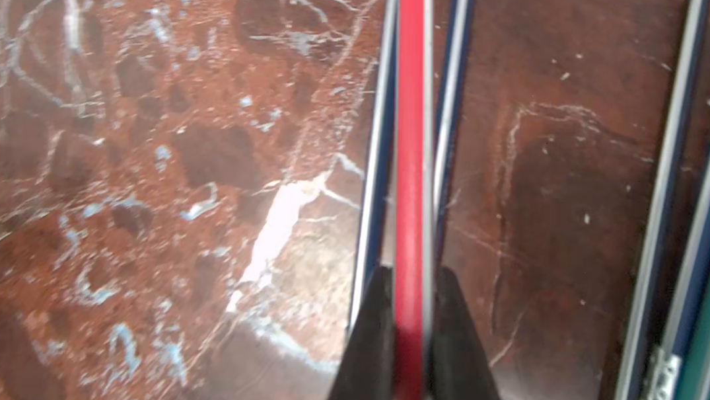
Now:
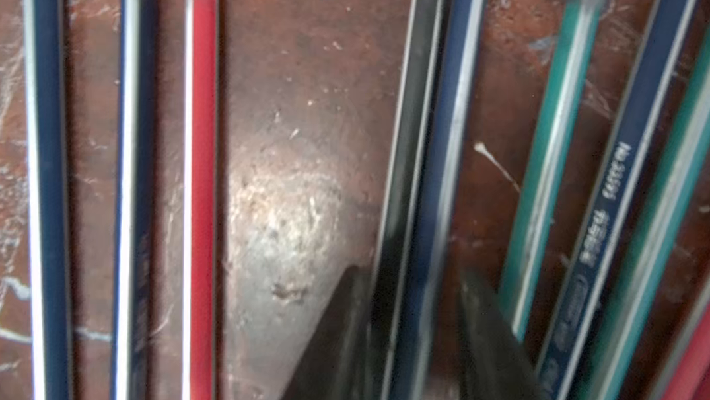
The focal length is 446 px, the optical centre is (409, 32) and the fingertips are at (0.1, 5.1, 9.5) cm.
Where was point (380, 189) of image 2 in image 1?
[630, 124]
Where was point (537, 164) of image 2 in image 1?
out of view
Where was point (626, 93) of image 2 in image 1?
out of view
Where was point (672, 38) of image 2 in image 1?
out of view
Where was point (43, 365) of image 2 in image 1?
[366, 218]
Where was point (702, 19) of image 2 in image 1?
out of view
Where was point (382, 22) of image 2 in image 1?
[637, 5]
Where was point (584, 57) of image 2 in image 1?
out of view
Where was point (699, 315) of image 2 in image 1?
out of view
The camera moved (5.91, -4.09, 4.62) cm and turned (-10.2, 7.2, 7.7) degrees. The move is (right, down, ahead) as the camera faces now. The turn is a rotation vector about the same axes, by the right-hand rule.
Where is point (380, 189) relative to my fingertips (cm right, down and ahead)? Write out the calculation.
Same point in image 1: (630, 124)
Lens distortion: small
Without the rotation = (630, 124) rotated by (10.2, -7.2, -7.7) degrees = (566, 16)
Disparity in x = 566 − 380 = 186 px
Pixels from centre = 566 − 409 = 157 px
Depth = (focal length × move right − pixels from centre × move ahead) / disparity = (446 × 5.91 − 157 × 4.62) / 186 = (2635.86 − 725.34) / 186 = 1910.52 / 186 = 10.3 cm
Right of the camera ≈ -0.7 cm
Down from the camera ≈ 3.4 cm
Offset = (right, down, depth) − fingertips = (-0.7, 3.4, 10.3) − (0.1, 5.1, 9.5) = (-0.8, -1.7, 0.8) cm
Between the fingers? maybe
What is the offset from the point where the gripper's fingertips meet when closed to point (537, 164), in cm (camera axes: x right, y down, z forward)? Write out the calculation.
Same point in image 1: out of view, so can't triangulate
Depth ≈ 9.3 cm
Right of the camera ≈ 2.7 cm
Down from the camera ≈ 2.6 cm
Offset = (right, down, depth) − fingertips = (2.7, 2.6, 9.3) − (0.1, 5.1, 9.5) = (2.6, -2.5, -0.2) cm
Between the fingers? no
